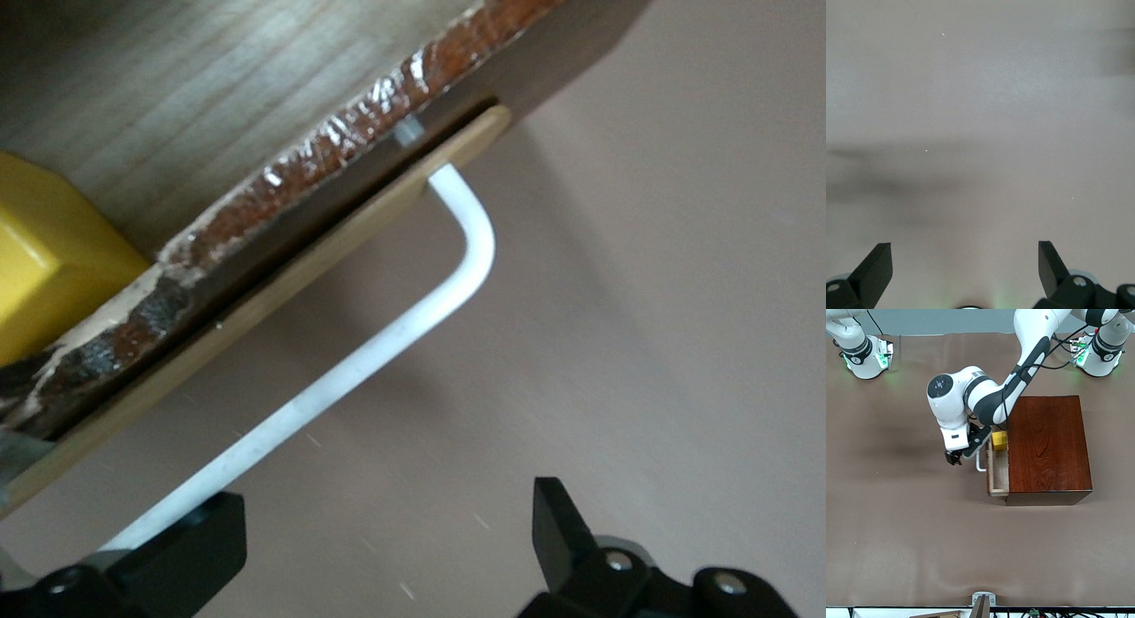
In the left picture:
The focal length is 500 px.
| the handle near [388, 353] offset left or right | Right 4 millimetres. |
